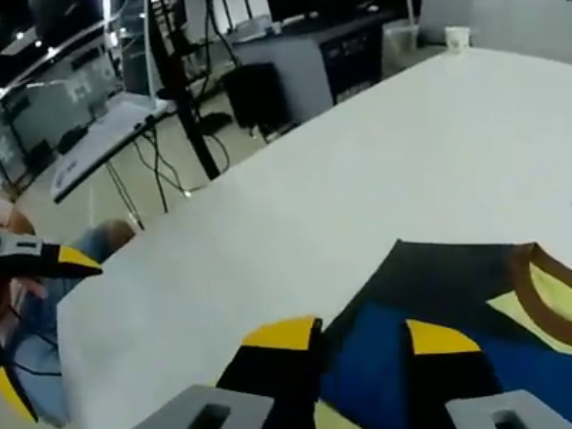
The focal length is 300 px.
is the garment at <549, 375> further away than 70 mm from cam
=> yes
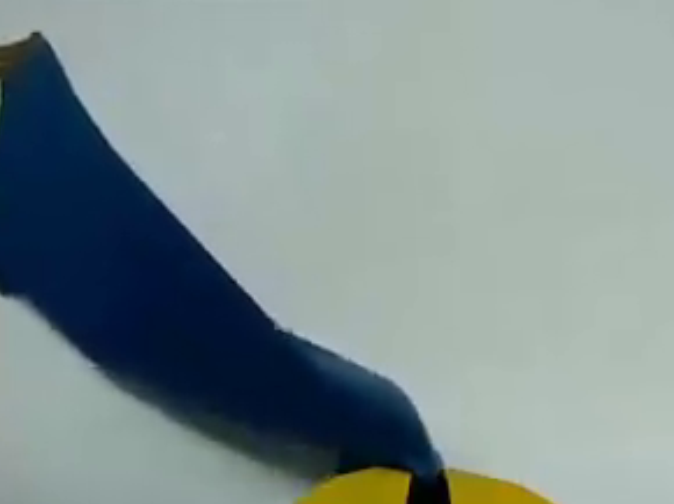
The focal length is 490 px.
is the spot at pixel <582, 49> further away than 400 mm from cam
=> no
